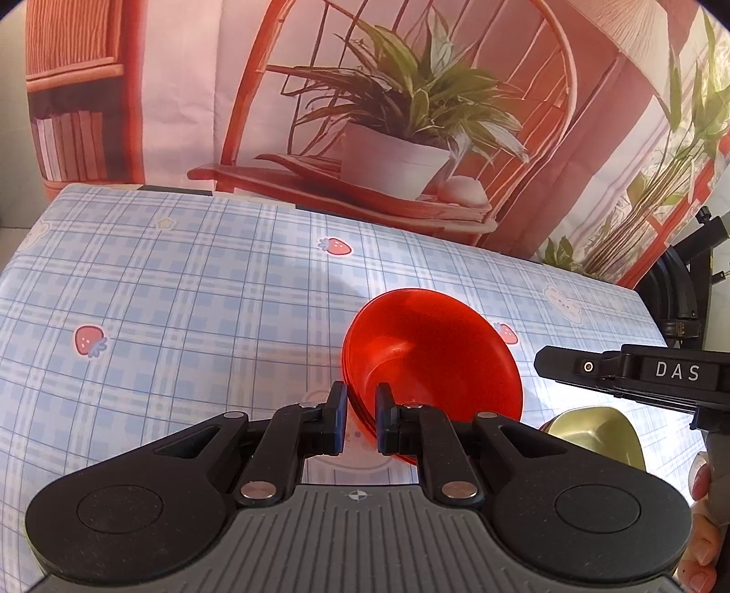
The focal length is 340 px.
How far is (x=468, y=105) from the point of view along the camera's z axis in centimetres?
34.7

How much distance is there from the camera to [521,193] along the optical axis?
0.479 meters

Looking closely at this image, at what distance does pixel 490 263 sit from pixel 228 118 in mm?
363

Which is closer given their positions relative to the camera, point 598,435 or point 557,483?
point 557,483

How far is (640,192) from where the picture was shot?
0.452 meters

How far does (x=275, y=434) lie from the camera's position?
0.266 ft

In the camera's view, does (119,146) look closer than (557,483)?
No

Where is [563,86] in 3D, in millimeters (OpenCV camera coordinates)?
(266, -288, 313)

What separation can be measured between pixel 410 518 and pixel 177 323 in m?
0.223

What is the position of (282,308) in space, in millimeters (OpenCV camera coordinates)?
(-58, 0, 260)

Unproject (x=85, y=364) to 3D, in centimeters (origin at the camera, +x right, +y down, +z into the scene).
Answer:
(-18.9, 3.9, 17.8)

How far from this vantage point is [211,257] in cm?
26.9

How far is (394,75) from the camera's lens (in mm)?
314

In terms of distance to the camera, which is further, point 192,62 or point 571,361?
point 192,62

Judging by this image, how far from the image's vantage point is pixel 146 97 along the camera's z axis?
0.936 ft

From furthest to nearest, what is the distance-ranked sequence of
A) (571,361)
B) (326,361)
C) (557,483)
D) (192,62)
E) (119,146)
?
(119,146) > (192,62) > (326,361) > (571,361) > (557,483)

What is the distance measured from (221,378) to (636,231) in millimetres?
773

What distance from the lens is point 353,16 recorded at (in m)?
0.254

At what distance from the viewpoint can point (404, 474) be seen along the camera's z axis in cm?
20.7

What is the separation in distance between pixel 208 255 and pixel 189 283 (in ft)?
0.115

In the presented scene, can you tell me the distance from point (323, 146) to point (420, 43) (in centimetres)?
17.5

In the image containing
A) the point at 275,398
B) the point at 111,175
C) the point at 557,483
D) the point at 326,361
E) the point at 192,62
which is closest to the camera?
the point at 557,483

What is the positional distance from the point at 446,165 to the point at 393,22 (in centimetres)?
21.1
